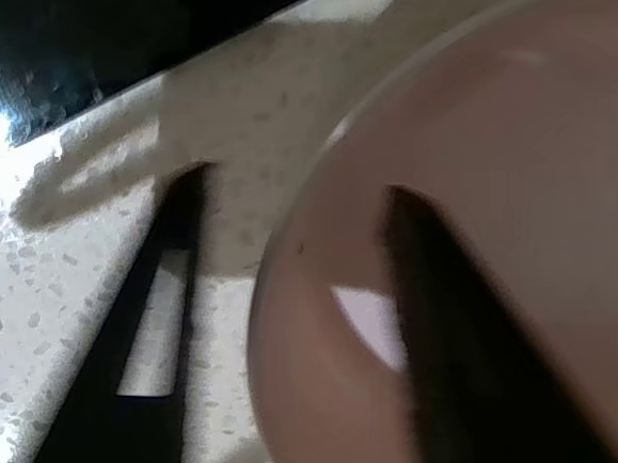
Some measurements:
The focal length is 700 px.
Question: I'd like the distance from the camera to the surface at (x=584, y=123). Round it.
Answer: 16 centimetres

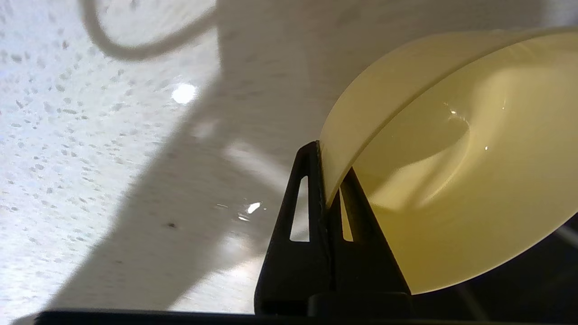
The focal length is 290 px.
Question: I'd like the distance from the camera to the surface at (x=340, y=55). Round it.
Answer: 17 centimetres

